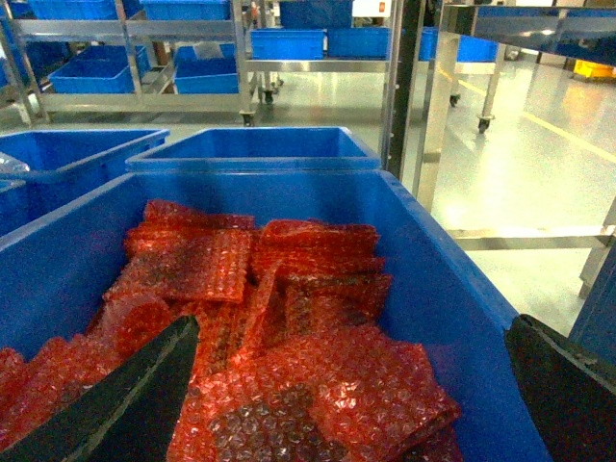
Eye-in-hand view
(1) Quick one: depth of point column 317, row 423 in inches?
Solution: 9.0
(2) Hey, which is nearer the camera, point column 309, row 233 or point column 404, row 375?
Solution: point column 404, row 375
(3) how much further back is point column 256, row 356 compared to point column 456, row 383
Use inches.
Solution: 1.6
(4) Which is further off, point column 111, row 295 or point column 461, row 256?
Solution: point column 111, row 295
